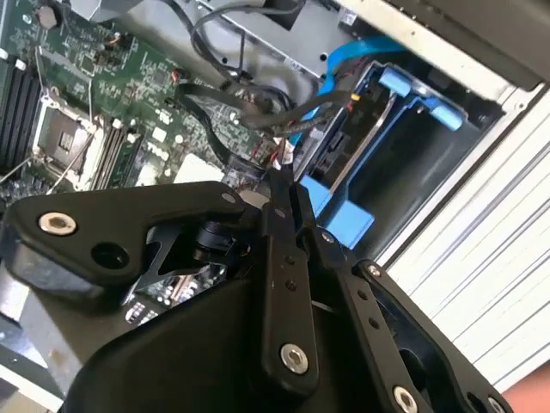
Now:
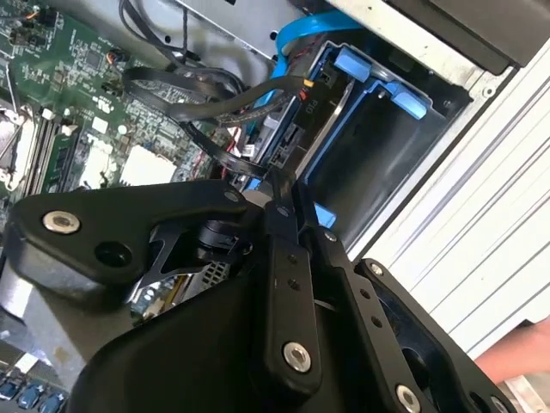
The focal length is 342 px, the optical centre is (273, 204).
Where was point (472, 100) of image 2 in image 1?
[505, 113]
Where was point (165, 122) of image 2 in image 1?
[217, 133]
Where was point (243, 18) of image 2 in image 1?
[296, 42]
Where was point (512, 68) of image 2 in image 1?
[543, 85]
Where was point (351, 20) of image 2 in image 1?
[395, 43]
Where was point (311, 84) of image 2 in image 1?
[357, 98]
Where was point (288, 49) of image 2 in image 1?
[336, 69]
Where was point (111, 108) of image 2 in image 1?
[170, 120]
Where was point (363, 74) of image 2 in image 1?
[405, 90]
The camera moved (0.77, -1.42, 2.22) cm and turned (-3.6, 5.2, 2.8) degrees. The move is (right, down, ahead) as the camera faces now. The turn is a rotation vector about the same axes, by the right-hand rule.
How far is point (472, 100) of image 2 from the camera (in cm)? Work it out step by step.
Same point in image 1: (505, 113)
Lens distortion: small
With the camera's turn undone = (505, 113) rotated by (3.6, -5.2, -2.8) degrees = (461, 85)
Disparity in y = 85 - 100 = -15 px
Pixels from centre = 85 - 204 = -119 px
Depth = (focal length · move down - pixels from centre · move ahead) / disparity = (342 · (-1.42) - (-119) · 2.22) / (-15) = (-485.64 - (-264.18)) / (-15) = -221.46 / (-15) = 14.8 cm
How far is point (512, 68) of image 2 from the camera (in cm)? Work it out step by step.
Same point in image 1: (543, 85)
Lens distortion: small
With the camera's turn undone = (543, 85) rotated by (3.6, -5.2, -2.8) degrees = (495, 57)
Disparity in x = 495 - 512 = -17 px
Pixels from centre = 495 - 273 = 222 px
Depth = (focal length · move right - pixels from centre · move ahead) / disparity = (342 · 0.77 - 222 · 2.22) / (-17) = (263.34 - 492.84) / (-17) = -229.5 / (-17) = 13.5 cm
